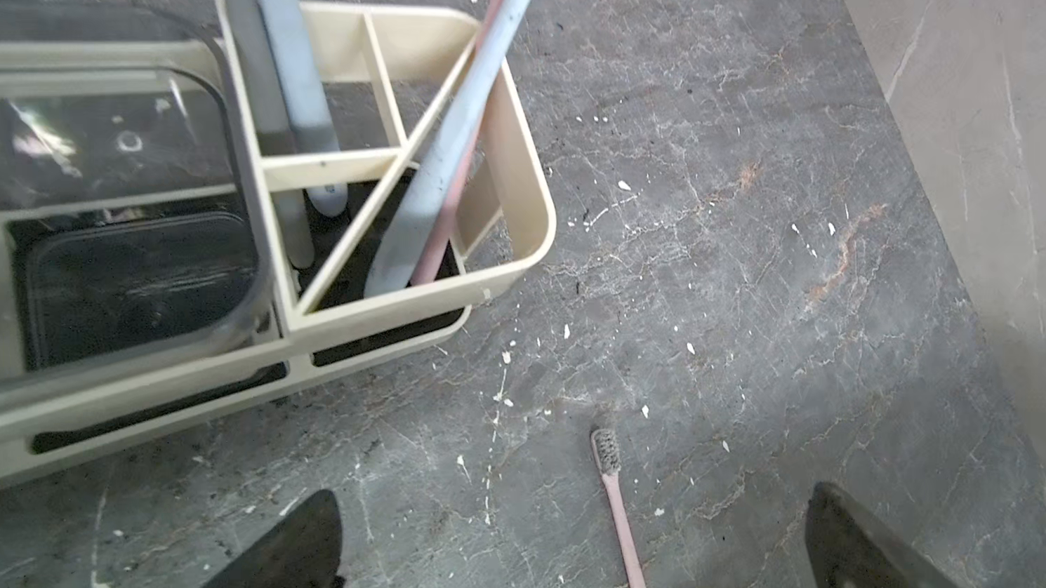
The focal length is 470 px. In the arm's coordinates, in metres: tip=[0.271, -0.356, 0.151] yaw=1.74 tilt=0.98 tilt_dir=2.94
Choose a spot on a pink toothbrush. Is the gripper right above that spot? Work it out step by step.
Pink toothbrush: pixel (602, 436)
Where the gripper would land: (429, 498)
Error right in the picture ≈ 0.086 m
Error up in the picture ≈ 0.026 m
Picture right, in the arm's axes = (cos(yaw), sin(yaw)) = (cos(1.74), sin(1.74)) = (-0.168, 0.986)
Picture up, in the arm's axes = (-sin(yaw), cos(yaw)) = (-0.986, -0.168)
Move = error right × picture right + error up × picture up = 0.086 × (-0.168, 0.986) + 0.026 × (-0.986, -0.168) = (-0.040, 0.080) m
Goal = tip + move = (0.271, -0.356) + (-0.040, 0.080) = (0.231, -0.276) m
Distance to move = √((-0.040)² + 0.080²) = 0.089 m
Lined up (within 0.02 m)? 0.089 ≥ 0.02, so no
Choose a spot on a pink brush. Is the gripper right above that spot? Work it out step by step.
Pink brush: pixel (444, 220)
Where the gripper would land: (429, 498)
Error right in the picture ≈ -0.020 m, ignoring height (the point only appears right of the landing spot because of the viewpoint)
Error up in the picture ≈ 0.092 m
Picture right, in the arm's axes = (cos(yaw), sin(yaw)) = (cos(1.74), sin(1.74)) = (-0.168, 0.986)
Picture up, in the arm's axes = (-sin(yaw), cos(yaw)) = (-0.986, -0.168)
Move = error right × picture right + error up × picture up = -0.020 × (-0.168, 0.986) + 0.092 × (-0.986, -0.168) = (-0.087, -0.035) m
Goal = tip + move = (0.271, -0.356) + (-0.087, -0.035) = (0.184, -0.391) m
Distance to move = √((-0.087)² + (-0.035)²) = 0.094 m
Lined up (within 0.02 m)? 0.094 ≥ 0.02, so no
